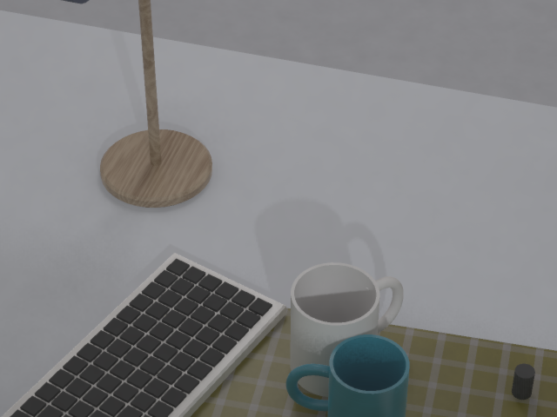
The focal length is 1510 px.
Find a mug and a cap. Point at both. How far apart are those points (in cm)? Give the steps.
Mug: pixel (335, 304), depth ≈ 136.1 cm
Cap: pixel (523, 381), depth ≈ 131.6 cm
Difference across the image ≈ 17.5 cm
Depth difference = 136.1 − 131.6 = 4.5 cm
Distance = √(difference across the image² + depth difference²) = √(17.5² + 4.5²) = 18.1 cm
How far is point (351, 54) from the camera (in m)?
3.291
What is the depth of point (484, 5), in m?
3.431
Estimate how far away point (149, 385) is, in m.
1.322
